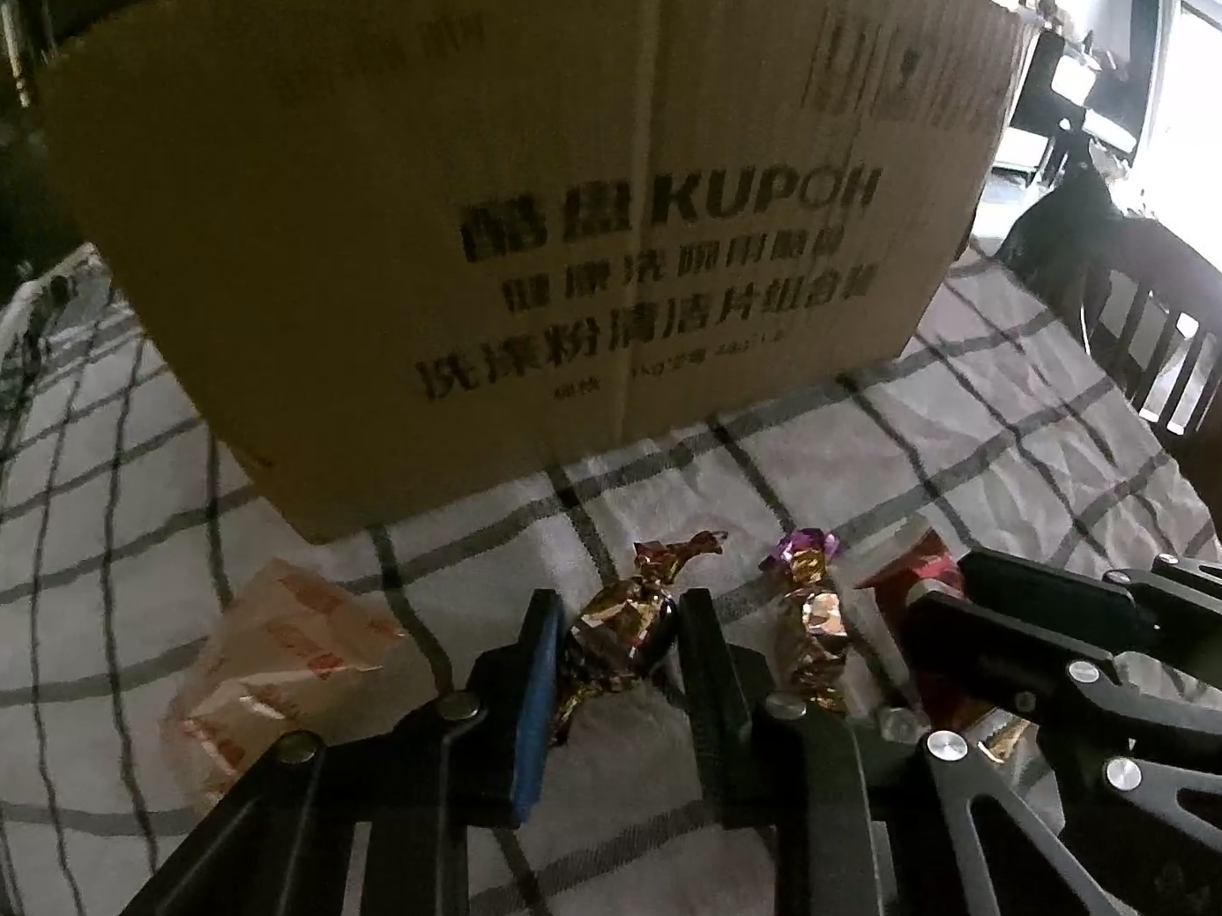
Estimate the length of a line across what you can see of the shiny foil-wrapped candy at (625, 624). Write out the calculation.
Physical span: about 2.0 cm
Opposite edges: (593, 598), (664, 656)
Apparent span = sqrt((664 - 593)^2 + (656 - 598)^2) = 92 px
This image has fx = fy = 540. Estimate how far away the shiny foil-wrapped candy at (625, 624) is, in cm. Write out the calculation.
Depth = focal length * physical span / apparent span = 540 * 2.0 / 92 = 11.7 cm
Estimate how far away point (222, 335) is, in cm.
8.0
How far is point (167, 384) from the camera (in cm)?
18.9
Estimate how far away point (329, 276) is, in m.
0.083
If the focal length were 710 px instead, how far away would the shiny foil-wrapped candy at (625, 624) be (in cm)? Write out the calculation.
Depth = focal length * physical span / apparent span = 710 * 2.0 / 92 = 15.4 cm
